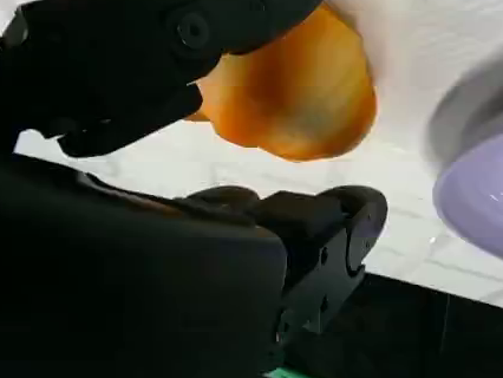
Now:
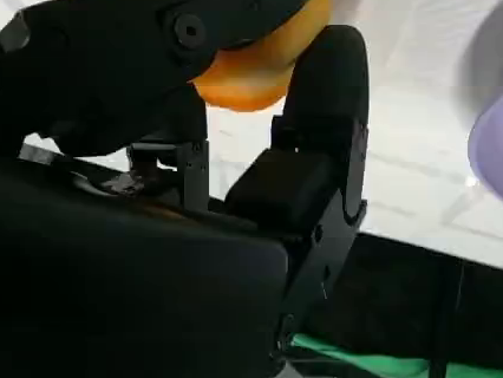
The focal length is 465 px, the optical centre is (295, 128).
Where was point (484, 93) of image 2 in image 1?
[446, 152]
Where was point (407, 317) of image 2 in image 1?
[395, 352]
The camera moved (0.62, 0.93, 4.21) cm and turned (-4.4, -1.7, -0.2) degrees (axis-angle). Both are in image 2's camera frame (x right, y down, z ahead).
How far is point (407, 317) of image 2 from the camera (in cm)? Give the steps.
Match in image 1: (395, 352)
Lens distortion: small
Corrected for the turn = (395, 352) rotated by (4.4, 1.7, 0.2) degrees = (405, 311)
Parallax in y = 311 − 317 = -6 px, too small to triangulate
Depth ≈ 76.1 cm
